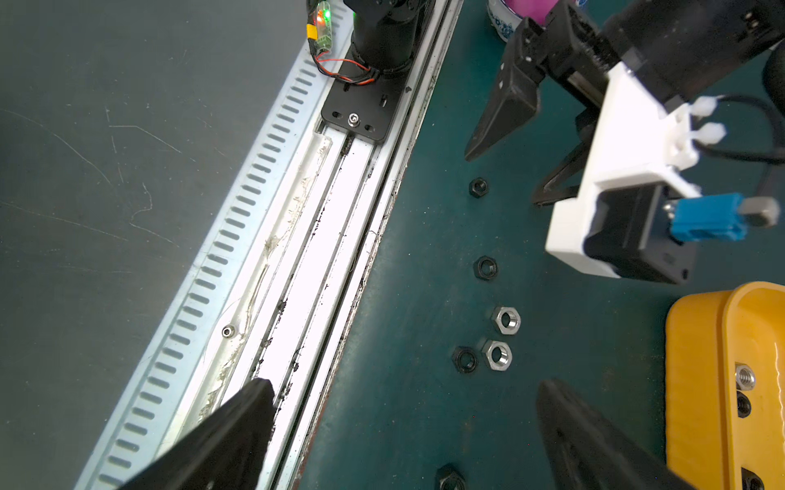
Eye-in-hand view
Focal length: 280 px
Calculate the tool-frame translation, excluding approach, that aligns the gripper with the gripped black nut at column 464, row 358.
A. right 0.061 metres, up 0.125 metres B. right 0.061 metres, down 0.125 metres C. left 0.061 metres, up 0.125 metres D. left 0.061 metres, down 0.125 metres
B
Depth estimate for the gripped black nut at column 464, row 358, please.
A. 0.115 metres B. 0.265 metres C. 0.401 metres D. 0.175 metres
B
